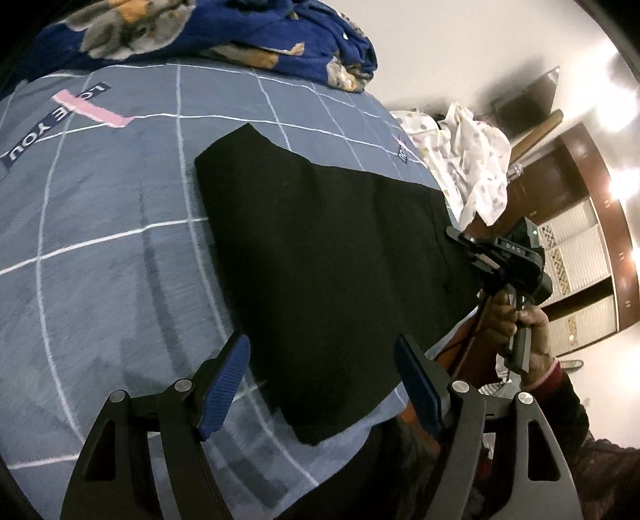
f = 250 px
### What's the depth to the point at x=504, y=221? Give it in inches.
123.4in.

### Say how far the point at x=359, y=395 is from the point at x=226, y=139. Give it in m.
0.235m.

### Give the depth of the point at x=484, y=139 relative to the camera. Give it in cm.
78.4cm.

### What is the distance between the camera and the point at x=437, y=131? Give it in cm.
80.1cm.

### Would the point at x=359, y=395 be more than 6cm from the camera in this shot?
Yep.

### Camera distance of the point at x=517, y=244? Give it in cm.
23.5cm.

